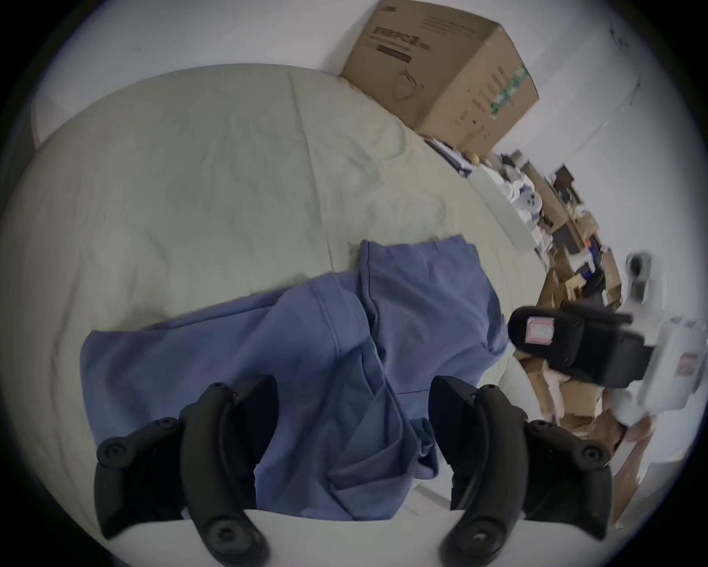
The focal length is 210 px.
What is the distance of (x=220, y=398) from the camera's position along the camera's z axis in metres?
0.06

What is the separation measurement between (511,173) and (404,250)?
0.97 meters

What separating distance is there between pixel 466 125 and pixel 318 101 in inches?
21.08

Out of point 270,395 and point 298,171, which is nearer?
point 270,395

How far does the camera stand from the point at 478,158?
2.233 ft

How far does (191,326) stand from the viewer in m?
0.12

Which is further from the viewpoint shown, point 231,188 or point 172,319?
point 231,188

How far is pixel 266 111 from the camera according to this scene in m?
0.26

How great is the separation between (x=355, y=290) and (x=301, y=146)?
220 millimetres

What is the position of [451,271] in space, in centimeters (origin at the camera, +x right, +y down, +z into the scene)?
(11.1, -1.4, 22.3)

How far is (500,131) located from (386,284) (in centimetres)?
98.3

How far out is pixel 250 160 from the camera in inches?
7.87

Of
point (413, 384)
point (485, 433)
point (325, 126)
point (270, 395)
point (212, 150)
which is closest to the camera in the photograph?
point (485, 433)

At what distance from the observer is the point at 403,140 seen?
0.42 metres

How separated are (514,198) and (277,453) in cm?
71.0

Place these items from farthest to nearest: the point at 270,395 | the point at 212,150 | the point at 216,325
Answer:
the point at 212,150 > the point at 216,325 > the point at 270,395

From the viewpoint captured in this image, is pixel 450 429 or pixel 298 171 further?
pixel 298 171

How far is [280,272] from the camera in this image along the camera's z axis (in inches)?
6.40

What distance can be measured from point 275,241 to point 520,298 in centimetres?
45.2

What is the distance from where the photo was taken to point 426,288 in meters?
0.19

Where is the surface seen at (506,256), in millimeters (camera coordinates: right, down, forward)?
(344, -62, 393)

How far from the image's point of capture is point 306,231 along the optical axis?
0.19m

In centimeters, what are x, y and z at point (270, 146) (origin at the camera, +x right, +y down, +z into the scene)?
(-10.8, -17.8, 22.3)
